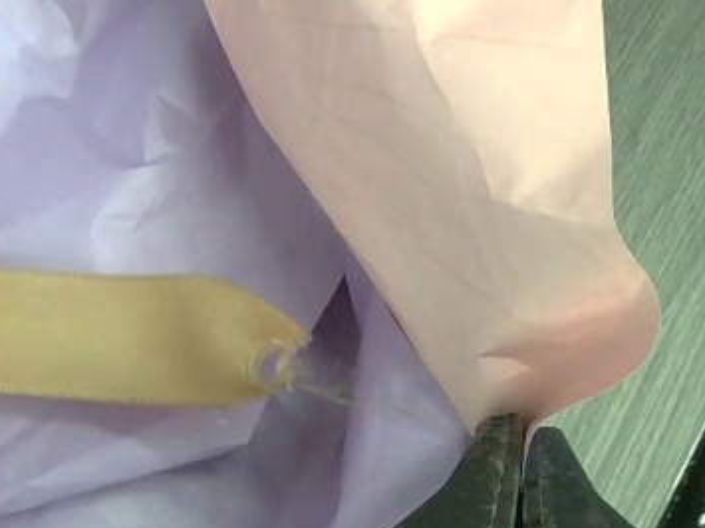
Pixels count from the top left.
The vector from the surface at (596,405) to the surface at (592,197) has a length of 13.0 cm.
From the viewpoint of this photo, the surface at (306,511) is 22.5 cm away.
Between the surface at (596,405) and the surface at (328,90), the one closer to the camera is the surface at (328,90).
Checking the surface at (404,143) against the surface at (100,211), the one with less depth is the surface at (404,143).
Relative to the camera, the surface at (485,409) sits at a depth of 14.1 cm.
